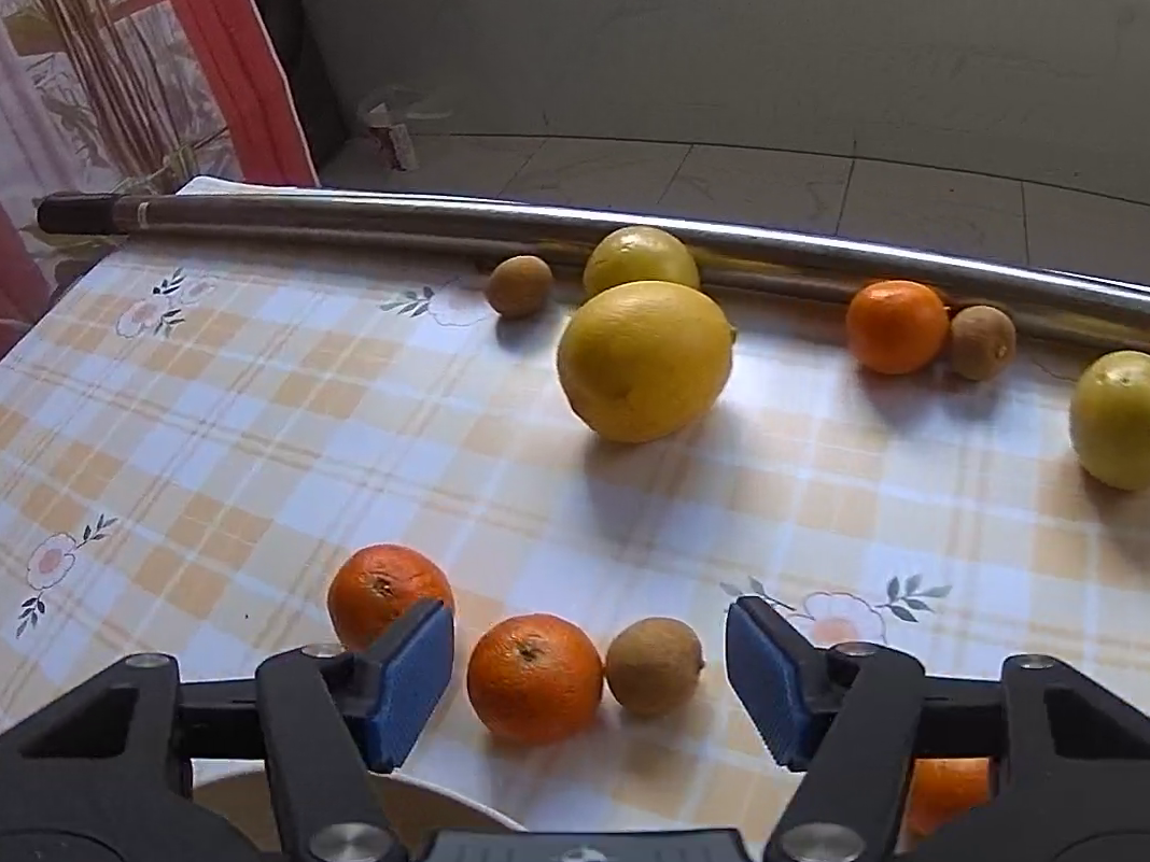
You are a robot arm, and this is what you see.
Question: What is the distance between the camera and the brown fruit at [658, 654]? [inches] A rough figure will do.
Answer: about 8in

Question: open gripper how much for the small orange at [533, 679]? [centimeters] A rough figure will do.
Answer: about 4cm

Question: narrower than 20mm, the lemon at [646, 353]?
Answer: no

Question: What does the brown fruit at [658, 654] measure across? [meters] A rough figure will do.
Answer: about 0.03m

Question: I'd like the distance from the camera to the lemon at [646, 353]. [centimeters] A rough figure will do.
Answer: about 26cm

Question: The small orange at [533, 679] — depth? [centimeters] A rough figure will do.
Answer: about 21cm

